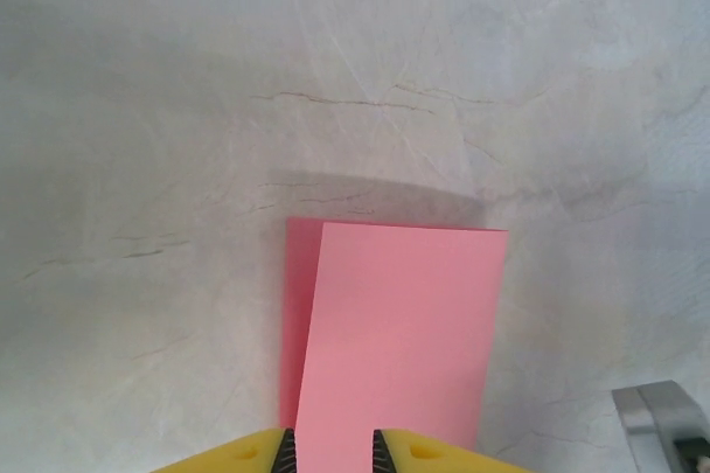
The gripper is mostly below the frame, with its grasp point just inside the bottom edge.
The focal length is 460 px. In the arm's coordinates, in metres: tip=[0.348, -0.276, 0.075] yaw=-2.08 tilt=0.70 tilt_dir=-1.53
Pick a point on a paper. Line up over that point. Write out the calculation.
Paper: at (401, 335)
Spot straight below the gripper: (224, 379)
Gap right in the picture ≈ 0.064 m
Gap up in the picture ≈ 0.006 m
Picture right, in the arm's axes = (cos(yaw), sin(yaw)) = (cos(-2.08), sin(-2.08)) = (-0.487, -0.873)
Picture up, in the arm's axes = (-sin(yaw), cos(yaw)) = (0.873, -0.487)
Move = gap right × picture right + gap up × picture up = 0.064 × (-0.487, -0.873) + 0.006 × (0.873, -0.487) = (-0.026, -0.059) m
New position = tip + move = (0.348, -0.276) + (-0.026, -0.059) = (0.322, -0.335) m
Distance to move = √((-0.026)² + (-0.059)²) = 0.064 m
Lined up before the move (within 0.02 m)? 0.064 ≥ 0.02, so no
